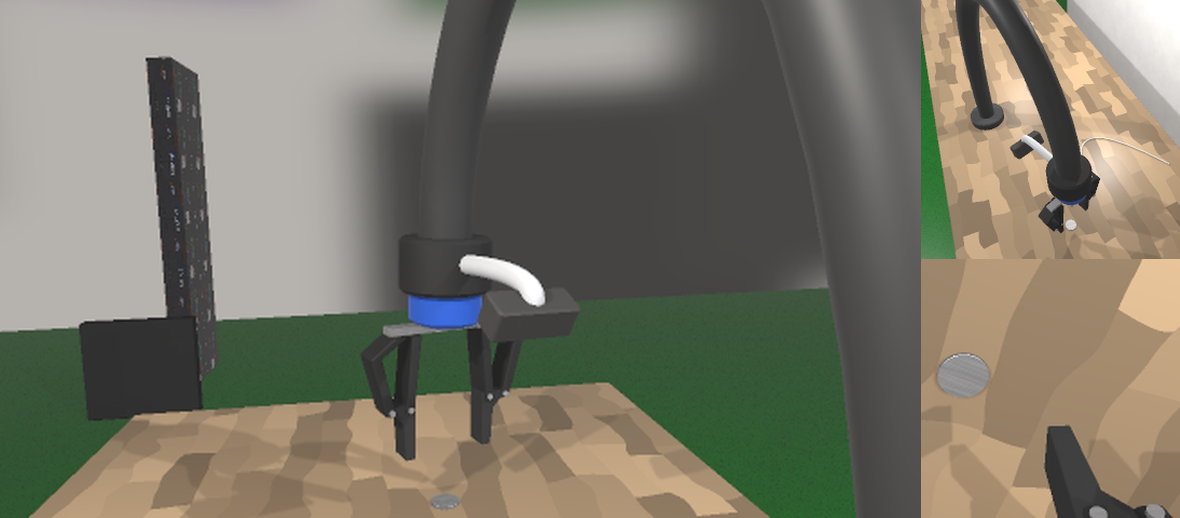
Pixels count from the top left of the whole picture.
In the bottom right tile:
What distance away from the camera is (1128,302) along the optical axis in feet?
0.600

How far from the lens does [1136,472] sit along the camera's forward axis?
246 mm

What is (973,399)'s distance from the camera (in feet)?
0.637

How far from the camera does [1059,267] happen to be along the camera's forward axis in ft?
0.546
